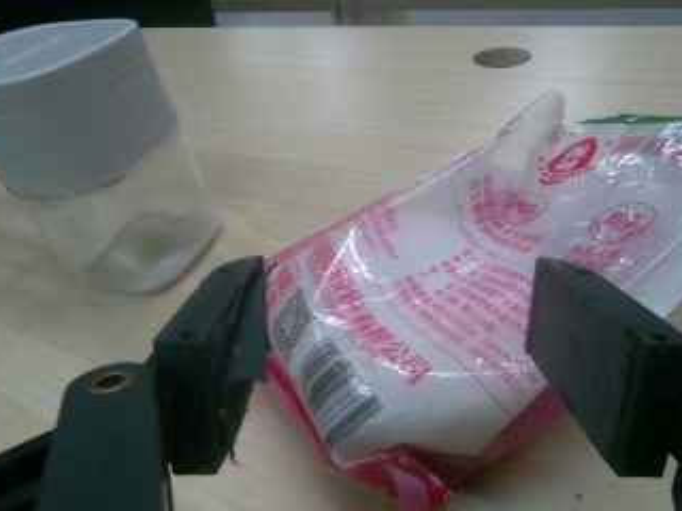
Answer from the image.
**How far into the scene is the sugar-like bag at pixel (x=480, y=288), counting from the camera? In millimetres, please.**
148

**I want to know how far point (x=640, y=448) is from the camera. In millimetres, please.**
68

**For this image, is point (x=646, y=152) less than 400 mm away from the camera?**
Yes.

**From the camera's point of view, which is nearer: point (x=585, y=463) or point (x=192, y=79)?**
point (x=585, y=463)

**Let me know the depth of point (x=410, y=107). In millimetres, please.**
359

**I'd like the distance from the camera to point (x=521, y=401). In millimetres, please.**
122

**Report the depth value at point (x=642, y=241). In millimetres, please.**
134

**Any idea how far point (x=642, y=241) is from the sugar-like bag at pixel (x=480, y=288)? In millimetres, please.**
49

